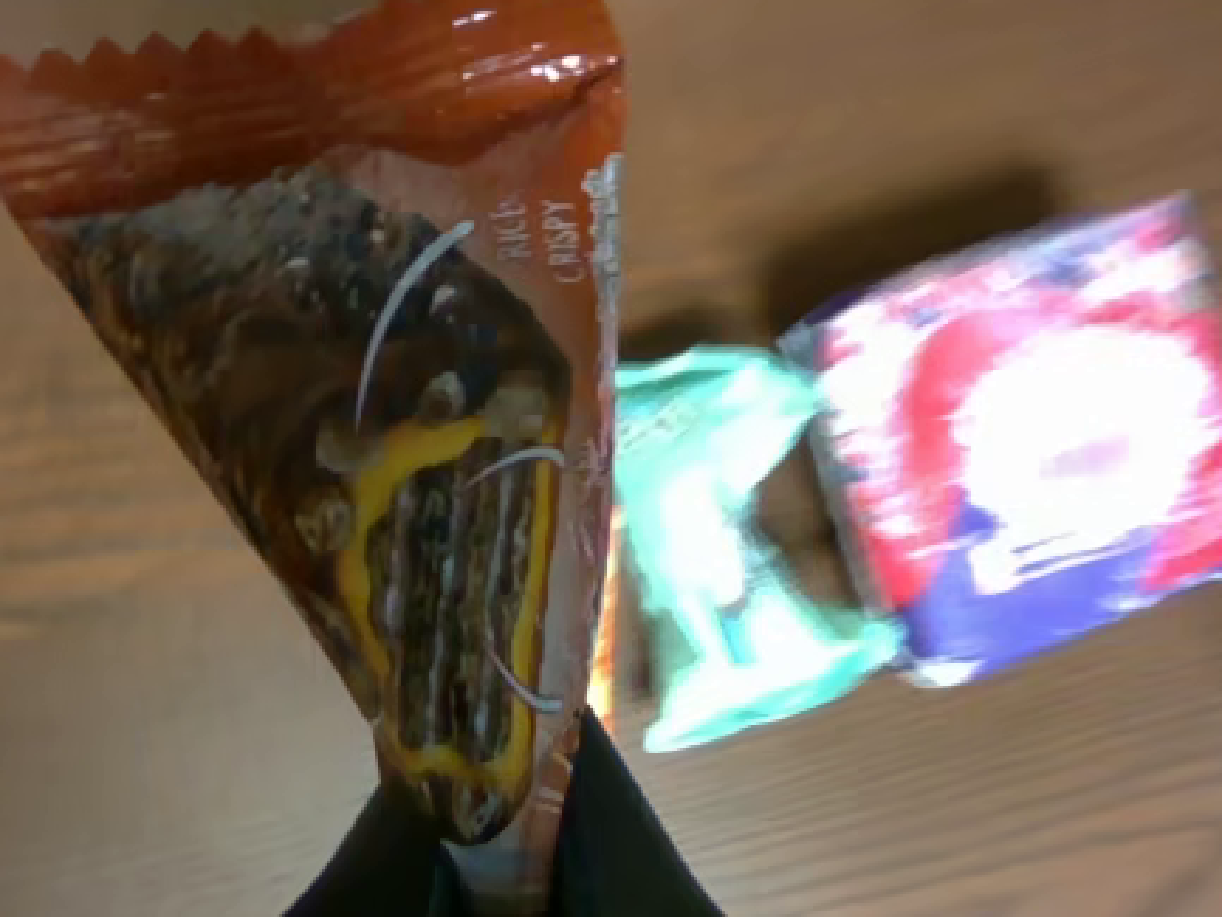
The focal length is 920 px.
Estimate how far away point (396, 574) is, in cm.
6.8
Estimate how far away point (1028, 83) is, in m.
0.340
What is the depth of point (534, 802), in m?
0.065
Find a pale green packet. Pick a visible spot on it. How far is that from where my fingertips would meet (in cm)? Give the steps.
Where the fingertips would meet: pixel (494, 751), depth ~ 9.5 cm
Pale green packet: pixel (763, 653), depth ~ 27.0 cm
Ahead = object depth - fingertip depth = 27.0 - 9.5 = 17.5 cm
Right of the fingertips ~ 7.7 cm
Down from the fingertips ~ 3.3 cm
Straight-line distance = sqrt(ahead**2 + right**2 + down**2) = sqrt(17.5**2 + 7.7**2 + 3.3**2) = 19.4 cm
